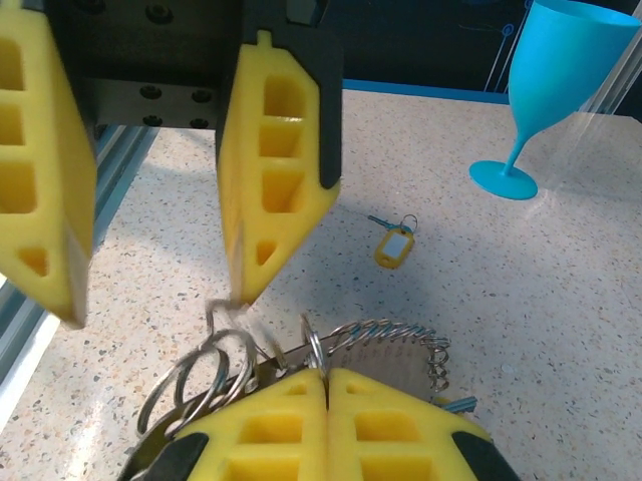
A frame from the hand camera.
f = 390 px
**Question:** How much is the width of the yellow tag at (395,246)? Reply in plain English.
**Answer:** I'd put it at 2.4 cm.

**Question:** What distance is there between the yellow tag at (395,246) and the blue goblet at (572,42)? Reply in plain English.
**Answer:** Approximately 20.8 cm.

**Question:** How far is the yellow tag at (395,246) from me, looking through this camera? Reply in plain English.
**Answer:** Roughly 32.4 cm.

